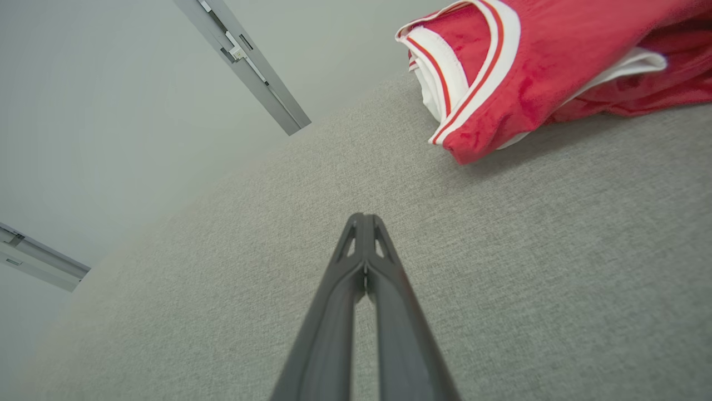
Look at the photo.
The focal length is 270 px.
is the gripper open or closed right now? Closed, fingertips together.
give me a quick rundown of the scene A gray gripper points out over a plain grayish fabric-like surface. A red garment with white trim lies folded or bunched at the upper right. Pale panels with metal strips or fittings are visible at the upper left.
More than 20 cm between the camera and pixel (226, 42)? yes
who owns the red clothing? Can't tell from the photo.
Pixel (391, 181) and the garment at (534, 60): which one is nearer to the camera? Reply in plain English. The garment at (534, 60) is closer.
